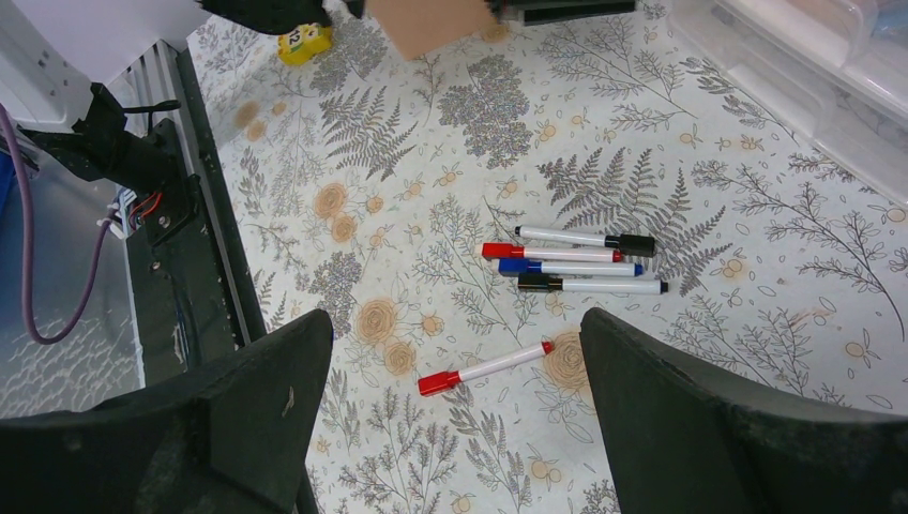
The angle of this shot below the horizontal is 59 deg.
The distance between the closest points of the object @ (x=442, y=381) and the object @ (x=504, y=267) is 50 mm.
